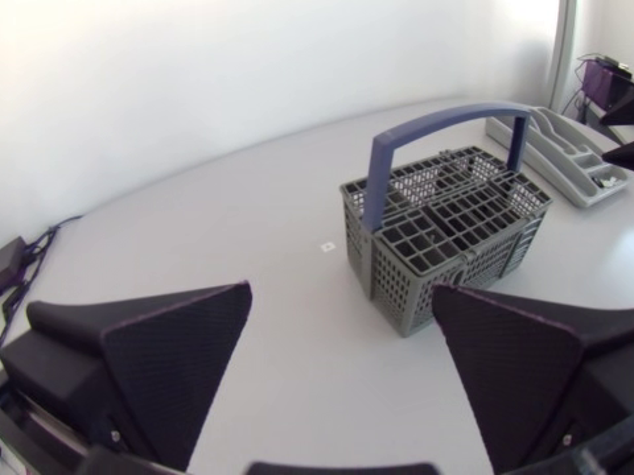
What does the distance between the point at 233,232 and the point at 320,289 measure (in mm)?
182

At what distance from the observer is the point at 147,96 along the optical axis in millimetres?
506

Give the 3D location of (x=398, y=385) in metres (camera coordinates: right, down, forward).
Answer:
(0.081, 0.156, 0.276)

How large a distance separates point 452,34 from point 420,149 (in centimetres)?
46.9

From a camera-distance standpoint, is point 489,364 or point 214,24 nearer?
point 489,364

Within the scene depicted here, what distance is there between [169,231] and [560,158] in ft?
2.646

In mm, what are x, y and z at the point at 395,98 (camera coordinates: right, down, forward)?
(220, -395, 763)

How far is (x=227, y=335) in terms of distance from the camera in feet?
0.297

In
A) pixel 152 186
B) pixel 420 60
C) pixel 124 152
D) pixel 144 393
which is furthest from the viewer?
pixel 420 60

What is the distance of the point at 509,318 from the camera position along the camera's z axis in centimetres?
6.0

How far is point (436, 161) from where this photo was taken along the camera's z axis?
0.351 m

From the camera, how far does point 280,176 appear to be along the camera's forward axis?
0.571 m

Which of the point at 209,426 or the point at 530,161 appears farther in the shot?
the point at 530,161

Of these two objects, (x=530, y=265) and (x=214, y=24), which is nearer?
(x=530, y=265)

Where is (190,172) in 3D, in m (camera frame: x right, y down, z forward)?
(-0.290, -0.144, 0.629)

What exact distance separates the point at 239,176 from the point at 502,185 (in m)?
0.480

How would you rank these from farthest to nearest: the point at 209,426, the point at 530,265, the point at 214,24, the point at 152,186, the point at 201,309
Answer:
1. the point at 152,186
2. the point at 214,24
3. the point at 530,265
4. the point at 209,426
5. the point at 201,309

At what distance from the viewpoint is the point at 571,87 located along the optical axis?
96.2cm

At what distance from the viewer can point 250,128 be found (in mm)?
658

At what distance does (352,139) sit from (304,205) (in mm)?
248

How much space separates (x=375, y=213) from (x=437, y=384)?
0.631ft

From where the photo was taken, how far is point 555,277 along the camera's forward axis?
0.326 meters

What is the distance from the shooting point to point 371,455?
0.227m
